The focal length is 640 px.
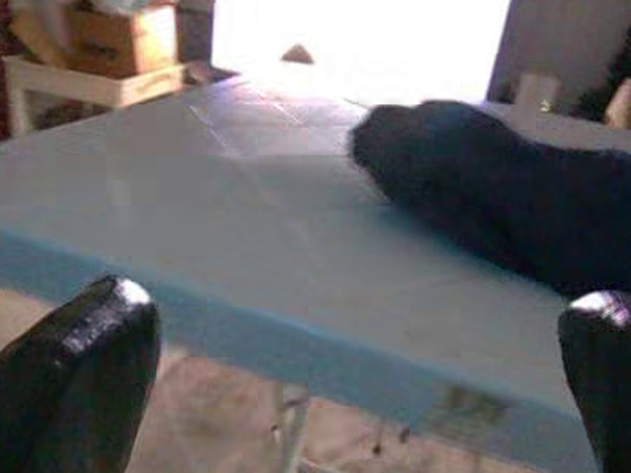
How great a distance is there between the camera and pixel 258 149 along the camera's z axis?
0.522 meters

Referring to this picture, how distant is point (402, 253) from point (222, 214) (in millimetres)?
111

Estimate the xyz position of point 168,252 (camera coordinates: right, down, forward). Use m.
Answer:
(-0.078, 0.009, 0.337)

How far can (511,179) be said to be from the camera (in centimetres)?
37.8

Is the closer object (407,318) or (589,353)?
(589,353)

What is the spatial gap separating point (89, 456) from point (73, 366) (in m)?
0.012

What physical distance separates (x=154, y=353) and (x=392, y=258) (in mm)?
273

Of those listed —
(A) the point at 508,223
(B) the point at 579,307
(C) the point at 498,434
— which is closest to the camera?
(B) the point at 579,307

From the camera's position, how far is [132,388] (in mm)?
89

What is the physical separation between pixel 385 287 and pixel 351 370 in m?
0.059

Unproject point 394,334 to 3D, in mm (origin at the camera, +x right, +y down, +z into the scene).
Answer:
(37, 46, 296)

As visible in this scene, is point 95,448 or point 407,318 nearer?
point 95,448

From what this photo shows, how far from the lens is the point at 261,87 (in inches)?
28.68

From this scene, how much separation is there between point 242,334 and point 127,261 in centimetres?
7.1

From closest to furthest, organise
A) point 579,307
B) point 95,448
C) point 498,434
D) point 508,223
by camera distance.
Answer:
point 95,448
point 579,307
point 498,434
point 508,223

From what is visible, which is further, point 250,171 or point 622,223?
point 250,171

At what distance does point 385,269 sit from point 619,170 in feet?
0.467

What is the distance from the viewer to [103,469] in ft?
0.260

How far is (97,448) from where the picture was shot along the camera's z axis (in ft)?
0.250

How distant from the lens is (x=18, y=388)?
0.213 feet

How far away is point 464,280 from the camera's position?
35.0 cm

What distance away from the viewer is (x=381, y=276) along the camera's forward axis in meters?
0.345

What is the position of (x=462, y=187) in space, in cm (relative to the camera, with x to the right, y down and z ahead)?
(8.9, -2.9, 39.0)
